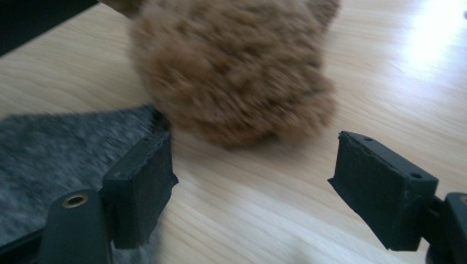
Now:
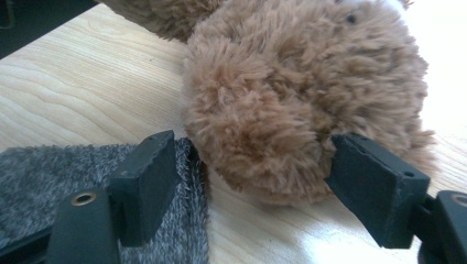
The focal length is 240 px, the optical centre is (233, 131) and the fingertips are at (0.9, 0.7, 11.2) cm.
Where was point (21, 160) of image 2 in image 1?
[20, 122]
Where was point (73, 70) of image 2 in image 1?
[66, 62]
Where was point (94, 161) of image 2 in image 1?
[78, 122]
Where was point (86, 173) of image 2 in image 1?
[71, 131]
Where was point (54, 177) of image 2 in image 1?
[45, 135]
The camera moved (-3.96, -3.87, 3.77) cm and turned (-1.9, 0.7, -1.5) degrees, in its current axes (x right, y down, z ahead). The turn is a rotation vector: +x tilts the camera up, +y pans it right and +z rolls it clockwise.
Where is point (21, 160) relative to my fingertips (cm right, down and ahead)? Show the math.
Match in image 1: (20, 122)
Lens distortion: small
With the camera's turn undone = (20, 122) rotated by (1.9, -0.7, 1.5) degrees = (15, 108)
Disparity in y = 108 - 160 = -52 px
Pixels from centre = 108 - 131 = -23 px
Depth = (focal length × move down - pixels from centre × move ahead) / disparity = (240 × (-3.87) - (-23) × 3.77) / (-52) = (-928.8 - (-86.71)) / (-52) = -842.09 / (-52) = 16.2 cm
Right of the camera = (x - centre x) × depth / focal length = (21 - 233) × 16.2 / 240 = -14.3 cm
Down from the camera = (y - centre y) × depth / focal length = (160 - 131) × 16.2 / 240 = 2.0 cm
Offset = (right, down, depth) - fingertips = (-14.3, 2.0, 16.2) - (0.9, 0.7, 11.2) = (-15.2, 1.3, 5.0) cm
Would the fingertips close on that exact spot? no
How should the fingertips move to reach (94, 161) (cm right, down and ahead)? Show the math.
Match in image 1: (78, 122)
Lens distortion: small
With the camera's turn undone = (78, 122) rotated by (1.9, -0.7, 1.5) degrees = (74, 110)
Disparity in y = 110 - 161 = -51 px
Pixels from centre = 110 - 131 = -21 px
Depth = (focal length × move down - pixels from centre × move ahead) / disparity = (240 × (-3.87) - (-21) × 3.77) / (-51) = (-928.8 - (-79.17)) / (-51) = -849.63 / (-51) = 16.7 cm
Right of the camera = (x - centre x) × depth / focal length = (94 - 233) × 16.7 / 240 = -9.7 cm
Down from the camera = (y - centre y) × depth / focal length = (161 - 131) × 16.7 / 240 = 2.1 cm
Offset = (right, down, depth) - fingertips = (-9.7, 2.1, 16.7) - (0.9, 0.7, 11.2) = (-10.6, 1.4, 5.5) cm
Would the fingertips close on that exact spot? no
